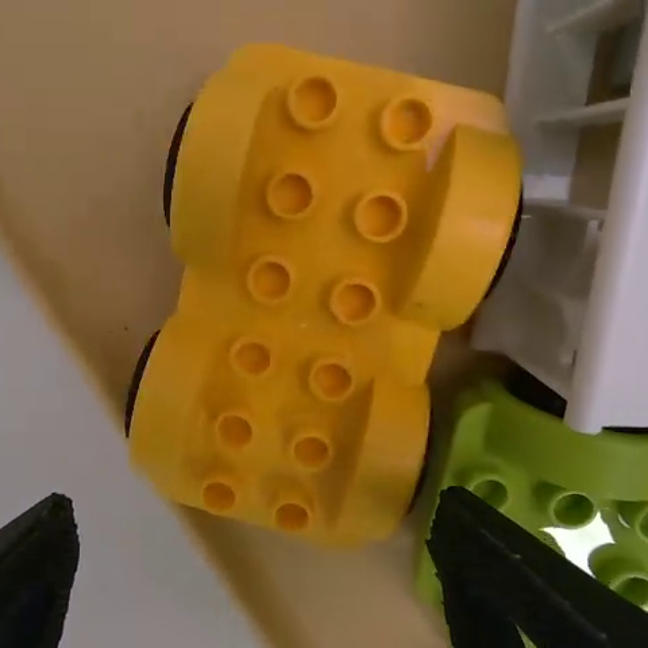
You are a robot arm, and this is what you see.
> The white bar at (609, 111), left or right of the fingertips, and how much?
From here, 5.2 cm right.
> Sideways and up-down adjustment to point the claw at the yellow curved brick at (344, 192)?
That's 1.5 cm right and 5.4 cm up.
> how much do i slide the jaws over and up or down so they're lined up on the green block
Move the gripper 6.2 cm right and 0.3 cm up.
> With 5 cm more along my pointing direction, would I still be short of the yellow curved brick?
nope
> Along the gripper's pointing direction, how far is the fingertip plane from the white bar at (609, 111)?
Close to 1.4 cm.
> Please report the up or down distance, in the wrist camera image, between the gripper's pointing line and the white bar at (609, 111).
Move 6.8 cm up.
